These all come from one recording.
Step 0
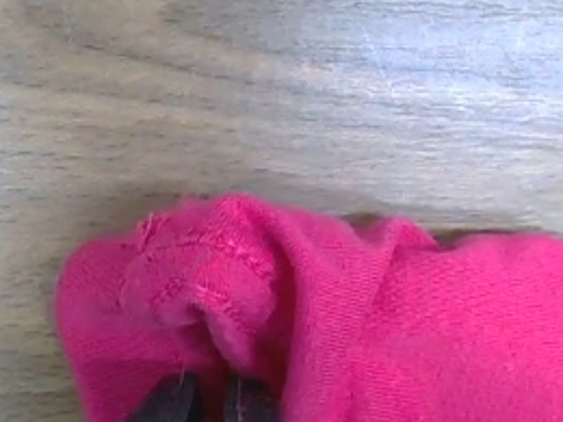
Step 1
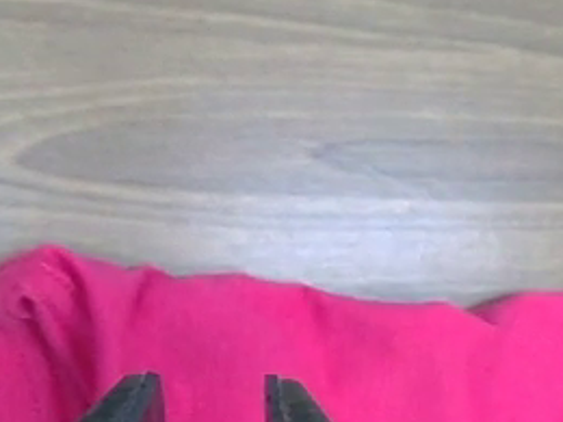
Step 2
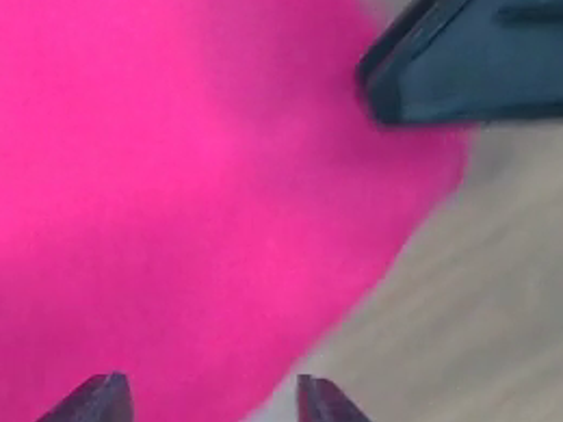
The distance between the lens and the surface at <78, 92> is 238 millimetres.
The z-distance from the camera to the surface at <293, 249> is 264 millimetres.
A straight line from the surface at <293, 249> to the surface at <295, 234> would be 5 millimetres long.
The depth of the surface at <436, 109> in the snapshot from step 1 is 305 millimetres.
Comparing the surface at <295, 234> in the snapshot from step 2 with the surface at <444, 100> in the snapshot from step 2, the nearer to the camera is the surface at <444, 100> in the snapshot from step 2.
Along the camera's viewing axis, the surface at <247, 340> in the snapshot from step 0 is 138 millimetres out.
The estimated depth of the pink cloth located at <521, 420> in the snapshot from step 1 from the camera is 300 millimetres.
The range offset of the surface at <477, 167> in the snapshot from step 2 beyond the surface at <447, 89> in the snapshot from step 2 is 119 millimetres.
